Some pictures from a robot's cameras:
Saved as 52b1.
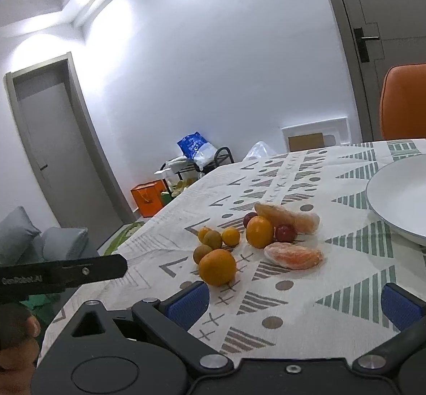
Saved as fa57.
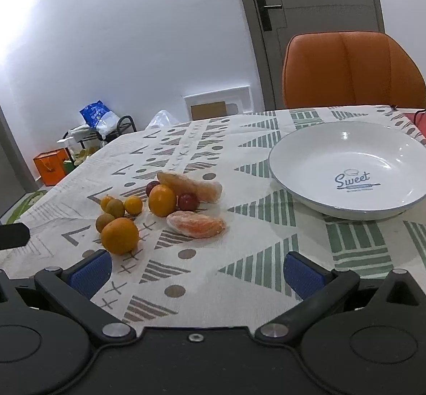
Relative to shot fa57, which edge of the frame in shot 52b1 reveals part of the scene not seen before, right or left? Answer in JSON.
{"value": "left"}

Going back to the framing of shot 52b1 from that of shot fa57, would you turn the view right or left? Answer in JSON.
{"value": "left"}

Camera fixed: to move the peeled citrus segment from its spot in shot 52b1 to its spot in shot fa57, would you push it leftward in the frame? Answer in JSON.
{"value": "yes"}

